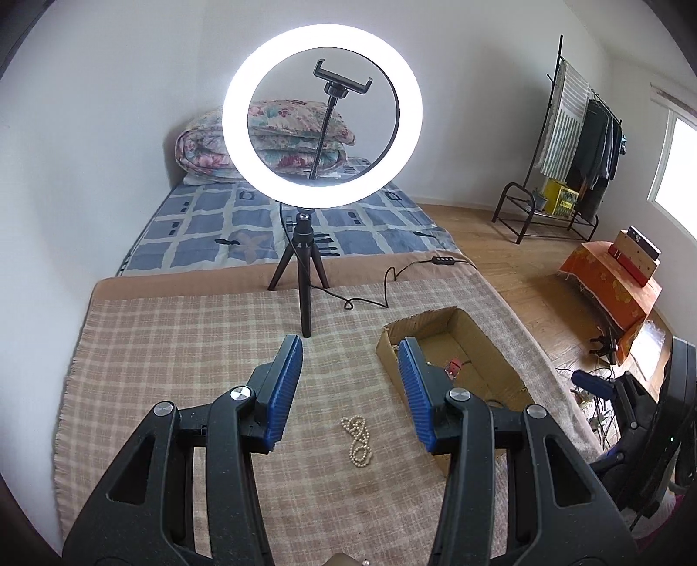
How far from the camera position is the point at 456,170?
1.794 meters

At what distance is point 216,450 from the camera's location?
52mm

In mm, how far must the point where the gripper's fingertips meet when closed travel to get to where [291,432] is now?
267

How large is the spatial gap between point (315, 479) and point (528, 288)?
1.440 m

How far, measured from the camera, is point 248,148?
0.291 m

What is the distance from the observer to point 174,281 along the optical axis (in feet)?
1.602

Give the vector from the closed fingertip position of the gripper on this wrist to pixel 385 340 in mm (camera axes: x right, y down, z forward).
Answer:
(54, 65, 266)

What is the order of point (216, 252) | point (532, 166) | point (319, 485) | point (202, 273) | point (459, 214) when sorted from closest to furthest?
point (319, 485) → point (202, 273) → point (216, 252) → point (532, 166) → point (459, 214)

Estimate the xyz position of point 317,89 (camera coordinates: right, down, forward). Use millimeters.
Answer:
(-181, -1034, 1231)

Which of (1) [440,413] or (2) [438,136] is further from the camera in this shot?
(2) [438,136]

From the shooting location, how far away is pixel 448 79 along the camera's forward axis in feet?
4.340

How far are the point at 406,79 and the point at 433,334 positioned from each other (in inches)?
16.65

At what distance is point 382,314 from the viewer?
51.7 centimetres

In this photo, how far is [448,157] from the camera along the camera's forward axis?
5.616ft

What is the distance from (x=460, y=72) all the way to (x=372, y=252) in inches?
61.51

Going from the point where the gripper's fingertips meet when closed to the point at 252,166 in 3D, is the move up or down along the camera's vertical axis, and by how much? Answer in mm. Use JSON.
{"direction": "up", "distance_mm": 173}

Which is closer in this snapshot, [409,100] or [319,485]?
[319,485]

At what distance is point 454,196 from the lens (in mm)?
1945

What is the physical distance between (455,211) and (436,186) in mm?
249

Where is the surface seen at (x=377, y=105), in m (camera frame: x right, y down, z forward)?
(0.163, -1.019, 1.379)

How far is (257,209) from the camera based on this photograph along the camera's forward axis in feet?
2.690

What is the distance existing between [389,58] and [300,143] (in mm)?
833

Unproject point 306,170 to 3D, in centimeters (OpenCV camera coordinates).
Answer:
(-18.4, -44.9, 108.3)

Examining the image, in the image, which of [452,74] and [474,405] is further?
[452,74]

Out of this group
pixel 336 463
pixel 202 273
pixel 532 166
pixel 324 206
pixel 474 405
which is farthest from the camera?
pixel 532 166

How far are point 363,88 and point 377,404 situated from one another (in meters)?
0.423

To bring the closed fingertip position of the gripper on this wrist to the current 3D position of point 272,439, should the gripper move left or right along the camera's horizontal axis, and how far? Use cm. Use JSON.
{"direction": "left", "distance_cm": 2.3}
